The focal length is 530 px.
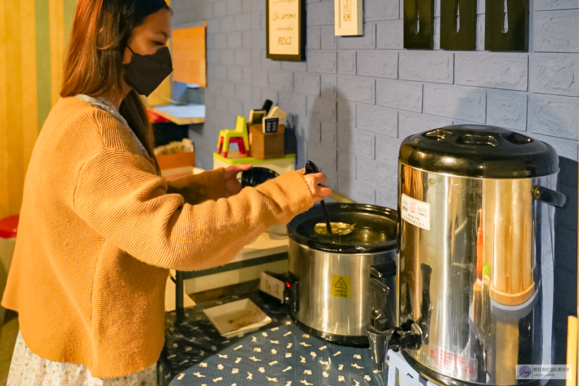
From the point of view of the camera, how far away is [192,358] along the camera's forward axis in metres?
1.33

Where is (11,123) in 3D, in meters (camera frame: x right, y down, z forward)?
(-1.41, -0.35, 2.68)

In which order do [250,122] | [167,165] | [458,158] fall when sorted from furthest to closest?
1. [167,165]
2. [250,122]
3. [458,158]

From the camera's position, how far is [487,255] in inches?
33.8

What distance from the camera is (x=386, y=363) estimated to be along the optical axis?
4.08 feet

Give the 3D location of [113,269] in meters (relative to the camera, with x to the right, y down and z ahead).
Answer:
(-0.37, 0.16, 1.11)

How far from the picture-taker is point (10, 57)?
8.46 ft

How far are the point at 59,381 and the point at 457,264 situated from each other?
0.94m

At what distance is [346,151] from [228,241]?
0.97m

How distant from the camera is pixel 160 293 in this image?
1.25 meters

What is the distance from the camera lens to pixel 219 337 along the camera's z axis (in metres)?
1.43

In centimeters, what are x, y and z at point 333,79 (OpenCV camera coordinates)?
(16, -42, 196)

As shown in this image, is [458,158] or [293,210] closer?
[458,158]

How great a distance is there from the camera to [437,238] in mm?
902

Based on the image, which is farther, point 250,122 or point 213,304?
point 250,122

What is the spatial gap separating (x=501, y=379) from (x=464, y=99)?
0.72m

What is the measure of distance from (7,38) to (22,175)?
27.3 inches

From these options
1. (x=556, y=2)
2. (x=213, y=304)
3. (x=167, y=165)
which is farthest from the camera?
(x=167, y=165)

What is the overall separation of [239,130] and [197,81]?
1.26 metres

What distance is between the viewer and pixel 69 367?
1.24m

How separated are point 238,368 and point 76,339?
1.25 feet

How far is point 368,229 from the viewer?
147 cm

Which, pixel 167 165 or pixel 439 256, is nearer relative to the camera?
pixel 439 256
